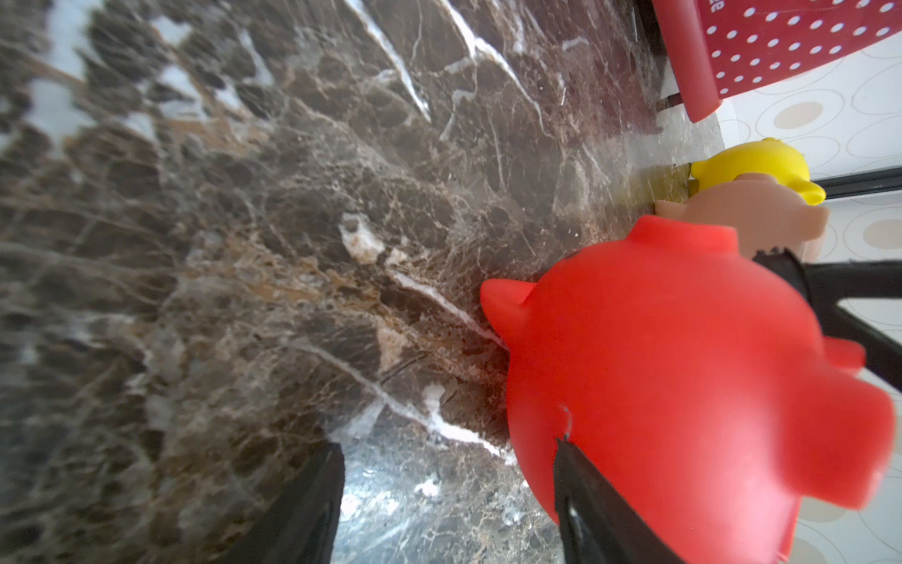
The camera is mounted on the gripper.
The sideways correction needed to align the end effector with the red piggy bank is 61 mm to the right.
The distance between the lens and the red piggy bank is 85 mm.
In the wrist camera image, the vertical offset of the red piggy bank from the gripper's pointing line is 32 mm up.
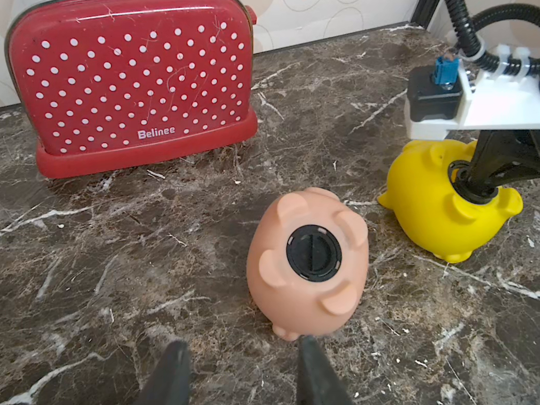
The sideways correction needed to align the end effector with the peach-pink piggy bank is 55 mm to the right.
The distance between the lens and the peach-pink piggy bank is 279 mm.
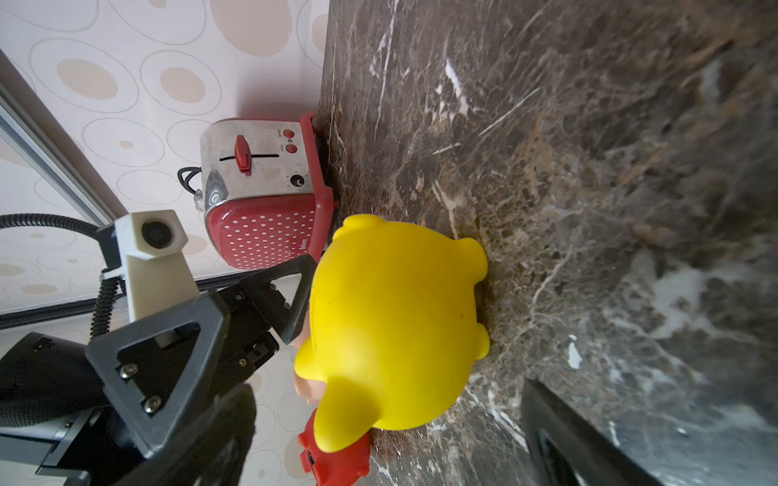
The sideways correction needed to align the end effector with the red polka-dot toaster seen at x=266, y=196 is 178 mm to the left.
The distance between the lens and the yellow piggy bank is 128 mm.
